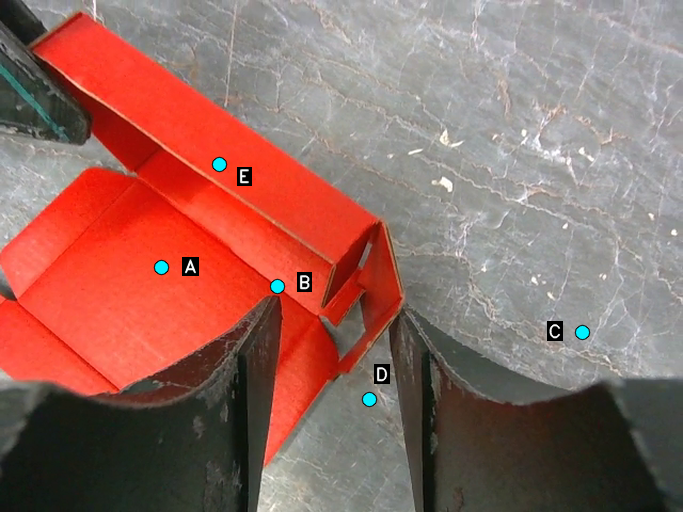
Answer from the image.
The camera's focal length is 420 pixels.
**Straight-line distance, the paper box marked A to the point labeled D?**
around 11.7 centimetres

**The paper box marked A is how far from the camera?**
around 20.0 centimetres

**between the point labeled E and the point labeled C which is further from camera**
the point labeled C

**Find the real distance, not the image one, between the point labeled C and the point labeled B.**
around 14.9 centimetres

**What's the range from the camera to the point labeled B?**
around 20.1 centimetres

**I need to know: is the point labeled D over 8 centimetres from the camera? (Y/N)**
Y

